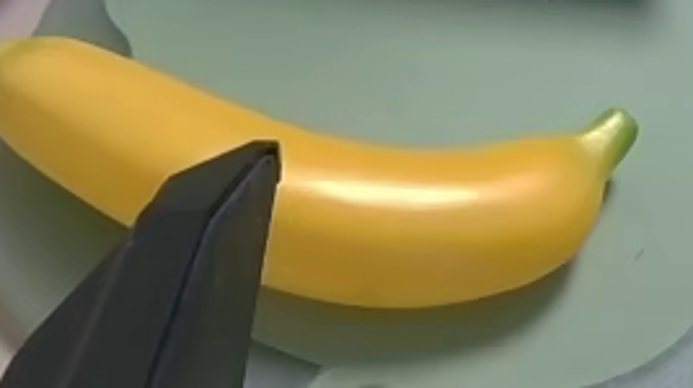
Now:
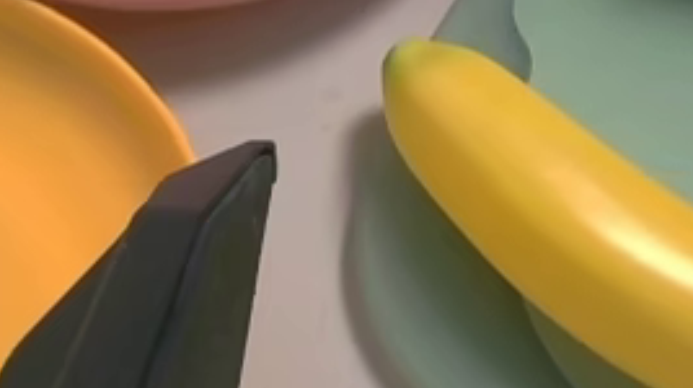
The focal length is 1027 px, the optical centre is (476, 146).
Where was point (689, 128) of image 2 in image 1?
[290, 78]
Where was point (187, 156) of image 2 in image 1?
out of view
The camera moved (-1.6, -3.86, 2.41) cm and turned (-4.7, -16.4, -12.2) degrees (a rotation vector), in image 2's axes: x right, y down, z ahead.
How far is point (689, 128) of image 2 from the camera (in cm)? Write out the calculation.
Same point in image 1: (290, 78)
Lens distortion: small
Corrected for the turn = (290, 78) rotated by (4.7, 16.4, 12.2) degrees = (612, -13)
Parallax in y = -13 − 128 = -141 px
Pixels from centre = -13 − 146 = -159 px
Depth = (focal length × move down − pixels from centre × move ahead) / parallax = (1027 × (-3.86) − (-159) × 2.41) / (-141) = (-3964.22 − (-383.19)) / (-141) = -3581.03 / (-141) = 25.4 cm
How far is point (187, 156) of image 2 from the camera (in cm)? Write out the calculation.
Same point in image 1: out of view, so can't triangulate
Estimated depth ≈ 22.9 cm
